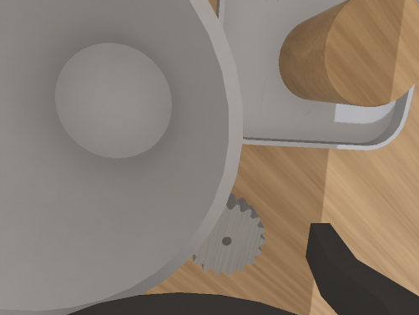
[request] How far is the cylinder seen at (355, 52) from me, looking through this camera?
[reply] 9.9 centimetres
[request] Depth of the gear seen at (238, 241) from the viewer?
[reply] 15.3 centimetres
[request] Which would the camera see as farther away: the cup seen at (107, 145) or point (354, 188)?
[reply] point (354, 188)
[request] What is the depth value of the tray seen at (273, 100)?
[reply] 14.9 centimetres
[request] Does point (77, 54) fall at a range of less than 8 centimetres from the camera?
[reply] no
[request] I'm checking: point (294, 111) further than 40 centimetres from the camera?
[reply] no
